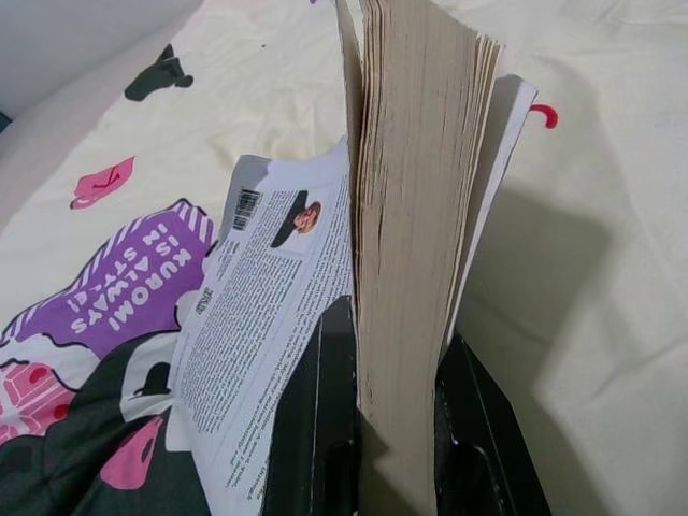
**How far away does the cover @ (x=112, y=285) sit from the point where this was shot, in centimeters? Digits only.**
25.9

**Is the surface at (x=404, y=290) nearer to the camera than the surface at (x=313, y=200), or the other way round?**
surface at (x=404, y=290)

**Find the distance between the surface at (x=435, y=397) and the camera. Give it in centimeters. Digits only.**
7.4

